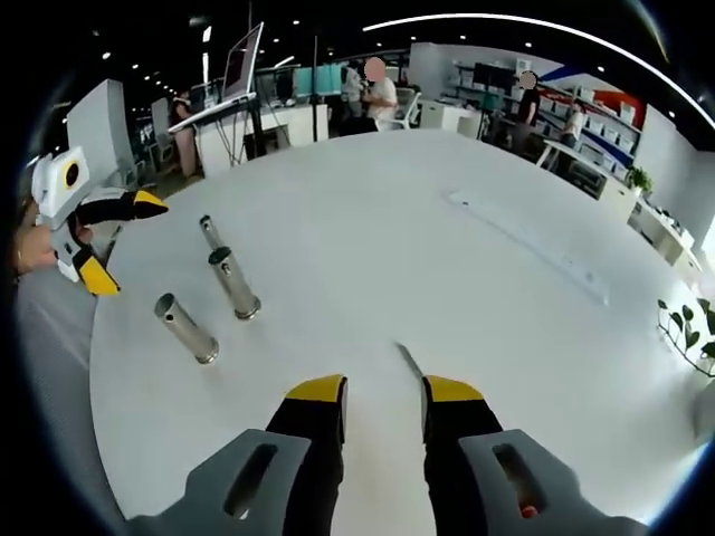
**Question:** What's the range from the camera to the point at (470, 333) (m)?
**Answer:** 0.178 metres

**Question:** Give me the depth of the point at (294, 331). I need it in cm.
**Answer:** 17.6 centimetres

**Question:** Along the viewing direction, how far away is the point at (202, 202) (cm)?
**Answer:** 33.9 centimetres

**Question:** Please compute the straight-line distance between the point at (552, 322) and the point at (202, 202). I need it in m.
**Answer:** 0.543 metres

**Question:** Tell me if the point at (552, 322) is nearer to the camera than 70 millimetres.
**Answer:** No

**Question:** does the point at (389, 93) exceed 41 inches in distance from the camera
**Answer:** Yes

